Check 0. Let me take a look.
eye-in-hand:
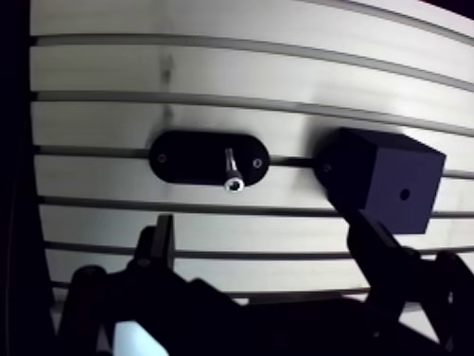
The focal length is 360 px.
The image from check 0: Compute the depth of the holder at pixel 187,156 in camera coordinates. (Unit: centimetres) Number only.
30.3
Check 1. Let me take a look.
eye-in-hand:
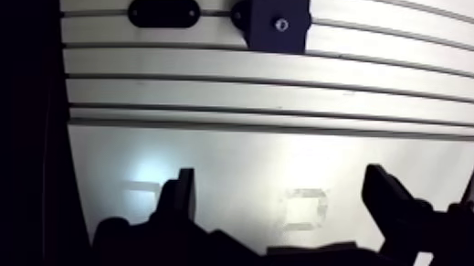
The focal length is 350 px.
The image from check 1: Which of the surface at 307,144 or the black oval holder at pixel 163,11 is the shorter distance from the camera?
black oval holder at pixel 163,11
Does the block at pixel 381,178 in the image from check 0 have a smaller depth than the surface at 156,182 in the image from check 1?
Yes.
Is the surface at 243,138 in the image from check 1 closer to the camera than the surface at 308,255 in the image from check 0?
No.
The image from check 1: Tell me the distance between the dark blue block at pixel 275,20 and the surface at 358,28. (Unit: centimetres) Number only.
16.7
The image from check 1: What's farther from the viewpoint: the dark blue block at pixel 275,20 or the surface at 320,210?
surface at 320,210
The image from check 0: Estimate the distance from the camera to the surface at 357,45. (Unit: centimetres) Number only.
30.4
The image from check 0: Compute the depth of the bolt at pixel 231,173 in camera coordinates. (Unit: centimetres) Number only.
27.6
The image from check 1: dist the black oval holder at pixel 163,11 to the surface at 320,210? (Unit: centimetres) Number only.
44.7
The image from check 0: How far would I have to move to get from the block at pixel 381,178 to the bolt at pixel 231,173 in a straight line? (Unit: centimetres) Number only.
11.9
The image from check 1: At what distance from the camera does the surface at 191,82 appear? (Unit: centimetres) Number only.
53.0
